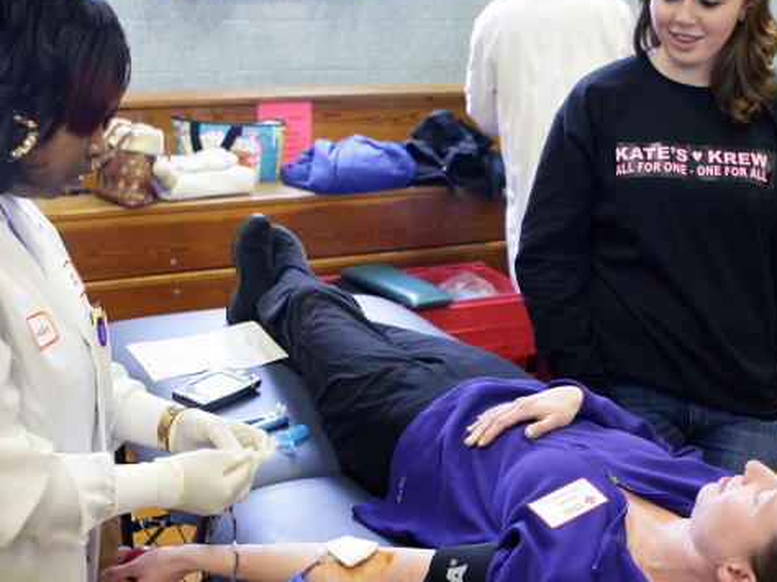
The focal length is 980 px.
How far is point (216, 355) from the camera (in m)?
2.250
